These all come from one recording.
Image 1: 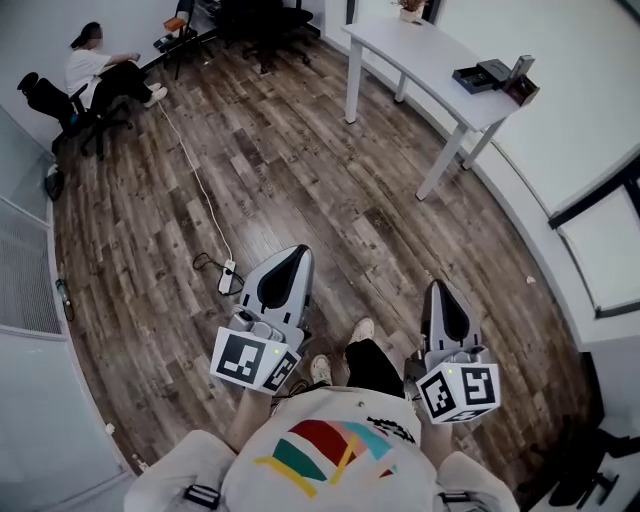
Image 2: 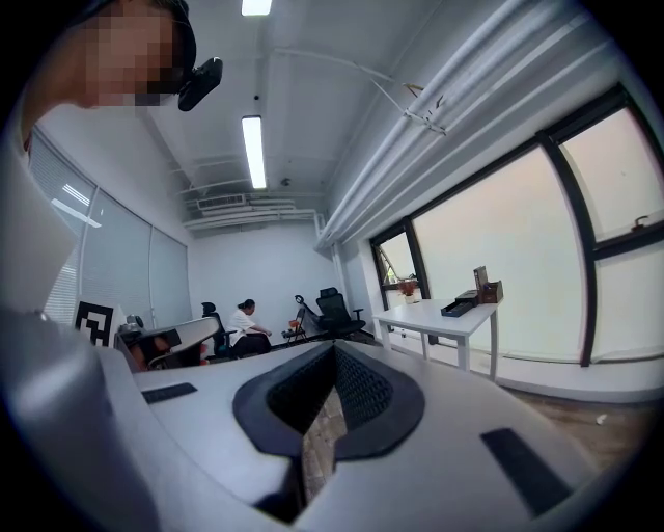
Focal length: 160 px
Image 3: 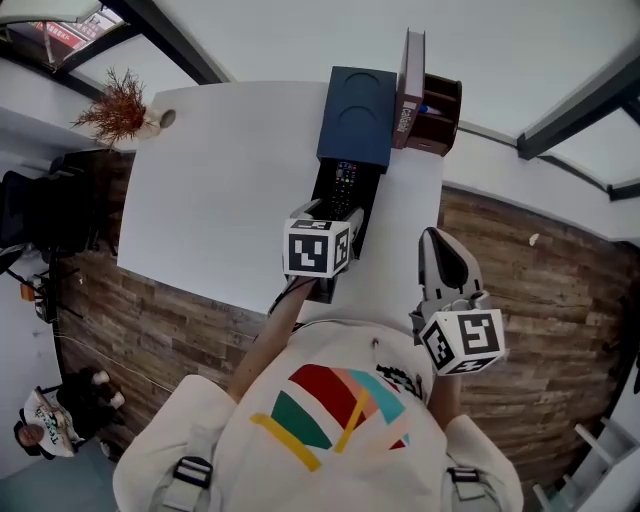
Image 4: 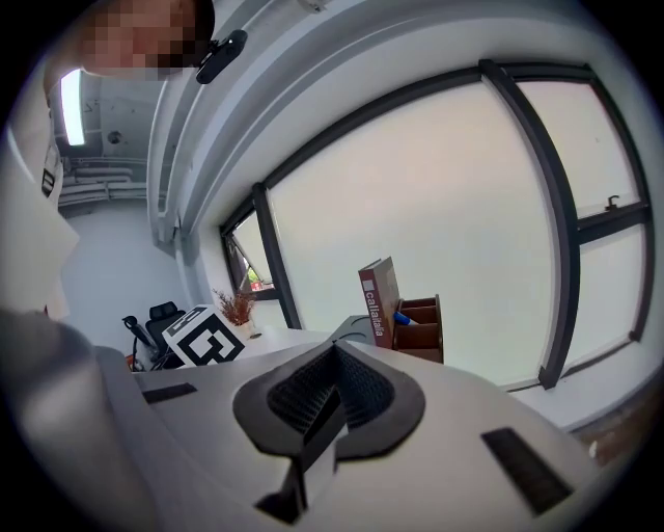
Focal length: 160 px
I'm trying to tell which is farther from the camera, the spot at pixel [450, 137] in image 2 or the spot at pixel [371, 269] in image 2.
The spot at pixel [371, 269] in image 2.
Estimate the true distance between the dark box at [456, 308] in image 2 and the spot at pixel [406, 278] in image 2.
1.64 m.
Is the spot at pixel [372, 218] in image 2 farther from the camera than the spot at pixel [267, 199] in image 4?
Yes.
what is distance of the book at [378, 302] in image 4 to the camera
0.28 m.
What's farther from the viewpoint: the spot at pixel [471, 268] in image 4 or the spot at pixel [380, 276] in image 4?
The spot at pixel [471, 268] in image 4.
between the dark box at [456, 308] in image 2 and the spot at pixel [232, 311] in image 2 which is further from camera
The spot at pixel [232, 311] in image 2.
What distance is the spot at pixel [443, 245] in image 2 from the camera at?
1.53 m.
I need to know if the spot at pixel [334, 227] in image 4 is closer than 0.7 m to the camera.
No.
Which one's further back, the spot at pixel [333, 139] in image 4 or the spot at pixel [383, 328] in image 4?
The spot at pixel [333, 139] in image 4.
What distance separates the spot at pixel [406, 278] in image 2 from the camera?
2.39 m.
